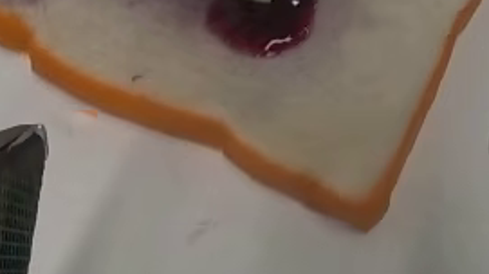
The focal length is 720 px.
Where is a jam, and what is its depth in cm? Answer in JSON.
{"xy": [262, 9], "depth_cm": 17.2}
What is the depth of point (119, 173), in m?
0.165
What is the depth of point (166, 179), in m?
0.162
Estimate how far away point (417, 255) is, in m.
0.144
